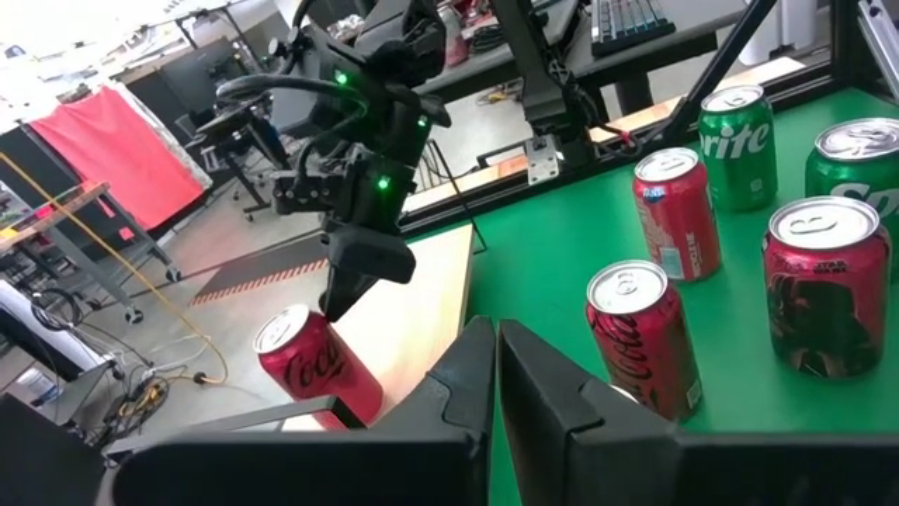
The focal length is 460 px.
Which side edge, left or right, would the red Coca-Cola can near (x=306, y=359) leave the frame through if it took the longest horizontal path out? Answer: right
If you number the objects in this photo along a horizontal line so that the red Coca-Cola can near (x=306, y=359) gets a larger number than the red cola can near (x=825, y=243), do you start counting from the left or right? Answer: right
